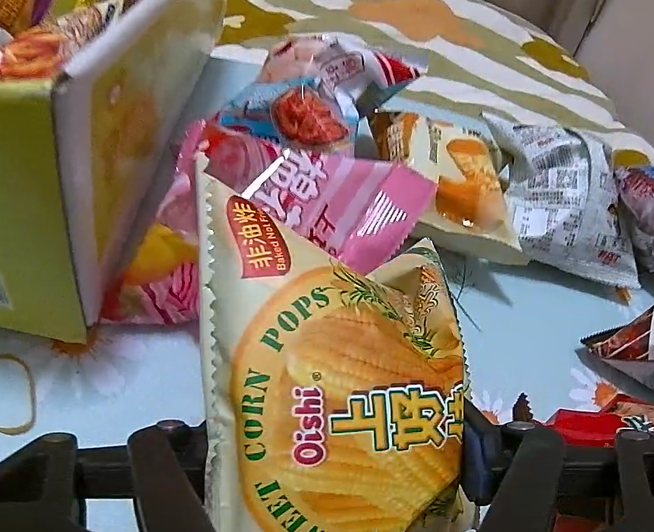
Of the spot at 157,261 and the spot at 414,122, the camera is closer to the spot at 157,261.
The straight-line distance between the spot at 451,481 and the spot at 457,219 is 17.8 cm.
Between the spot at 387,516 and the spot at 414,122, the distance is 24.1 cm.
